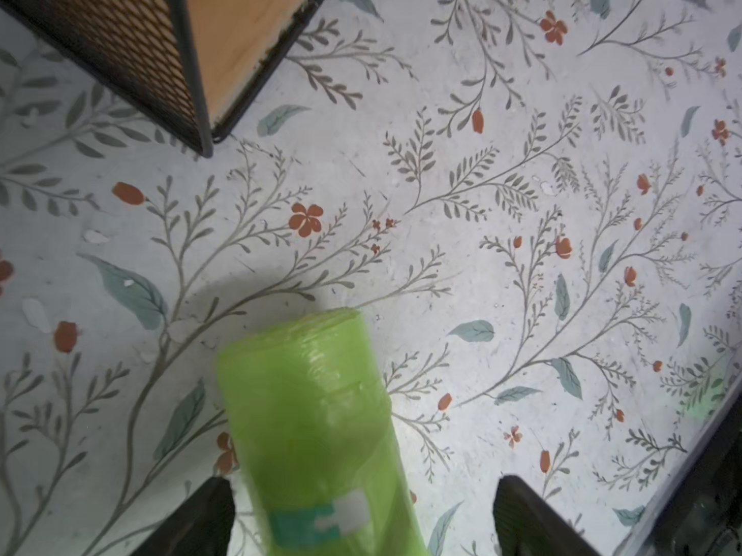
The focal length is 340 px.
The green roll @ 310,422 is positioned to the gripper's left.
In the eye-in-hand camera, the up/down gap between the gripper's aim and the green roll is 2cm up.
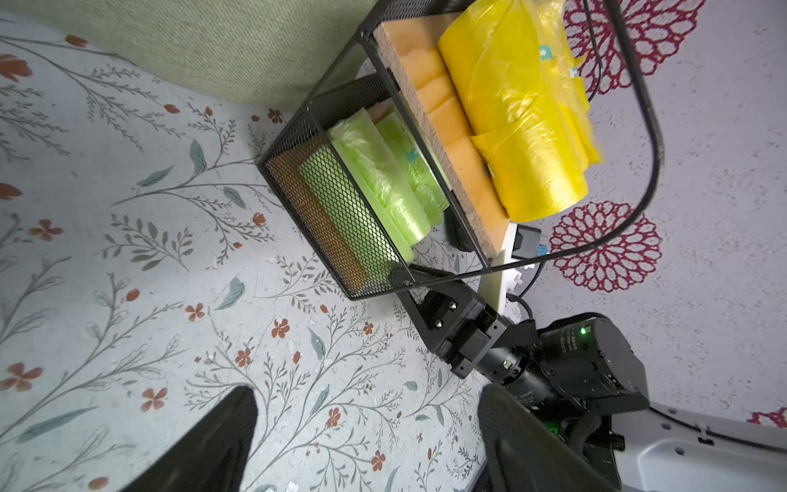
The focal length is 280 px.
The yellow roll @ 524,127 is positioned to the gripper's right.
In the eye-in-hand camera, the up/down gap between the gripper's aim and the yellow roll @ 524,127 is 7cm up.
